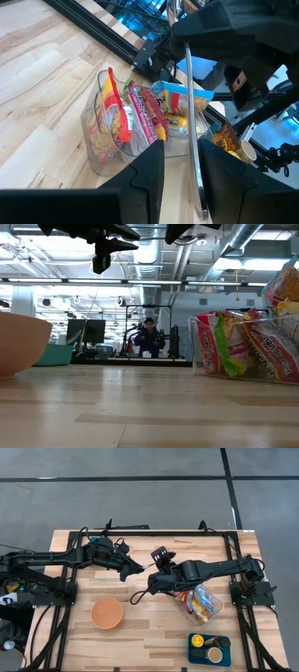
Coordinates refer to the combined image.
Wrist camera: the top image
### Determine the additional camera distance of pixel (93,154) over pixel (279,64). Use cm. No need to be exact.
22 centimeters.

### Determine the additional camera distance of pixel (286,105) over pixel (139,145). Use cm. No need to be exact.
22 centimeters.

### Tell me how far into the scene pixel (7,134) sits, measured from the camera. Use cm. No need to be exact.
32 centimeters.

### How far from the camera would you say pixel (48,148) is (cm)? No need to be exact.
34 centimeters.

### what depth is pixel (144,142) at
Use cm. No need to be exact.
33 centimeters.

